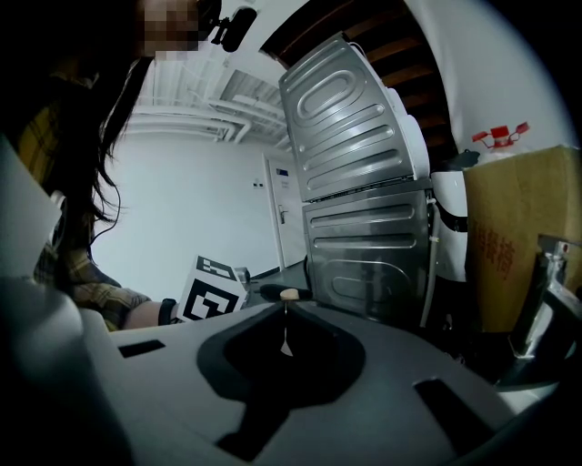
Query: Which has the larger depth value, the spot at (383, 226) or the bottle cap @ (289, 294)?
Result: The spot at (383, 226) is deeper.
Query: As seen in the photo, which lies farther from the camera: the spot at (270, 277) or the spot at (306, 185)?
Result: the spot at (270, 277)
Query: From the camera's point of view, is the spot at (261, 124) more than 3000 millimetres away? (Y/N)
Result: N
